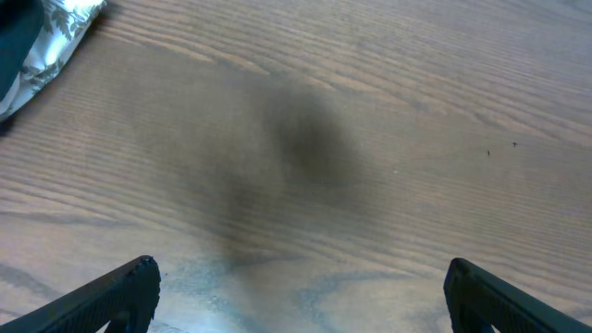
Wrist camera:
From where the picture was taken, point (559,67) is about 394 millimeters away.
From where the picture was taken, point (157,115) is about 294 millimeters away.
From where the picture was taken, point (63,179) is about 262 millimeters away.
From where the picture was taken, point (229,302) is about 248 millimeters away.
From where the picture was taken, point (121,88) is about 298 millimeters away.
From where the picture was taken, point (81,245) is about 247 millimeters away.
